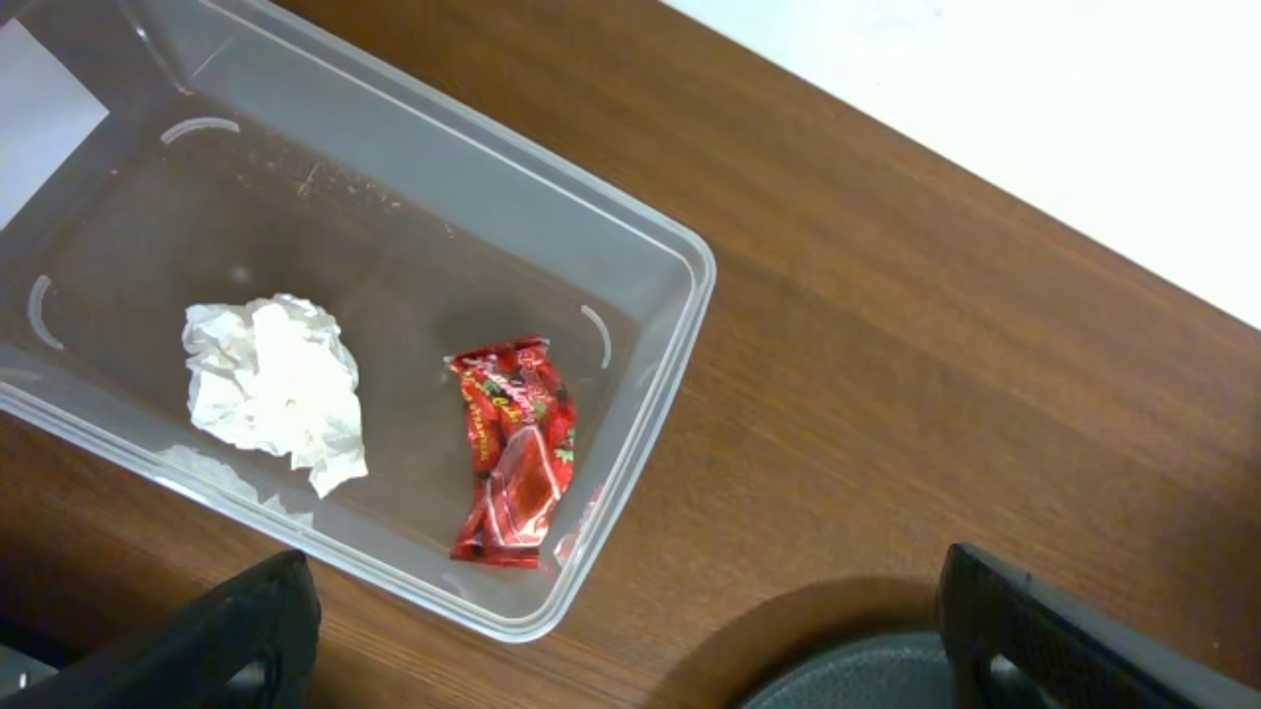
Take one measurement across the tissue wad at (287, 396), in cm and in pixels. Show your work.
Real size ≈ 8.2 cm
Edge pixels: (187, 406), (354, 390)
Apparent size = √((354 − 187)² + (406 − 390)²) = 168 px
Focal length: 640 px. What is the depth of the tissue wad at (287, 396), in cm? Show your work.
Depth = focal length × real size ÷ apparent size = 640 × 8.2 ÷ 168 = 31.2 cm
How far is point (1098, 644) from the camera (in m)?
0.066
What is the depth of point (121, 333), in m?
0.318
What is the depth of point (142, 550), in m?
0.299
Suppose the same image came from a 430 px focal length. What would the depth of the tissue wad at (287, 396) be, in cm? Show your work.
Depth = focal length × real size ÷ apparent size = 430 × 8.2 ÷ 168 = 21.0 cm
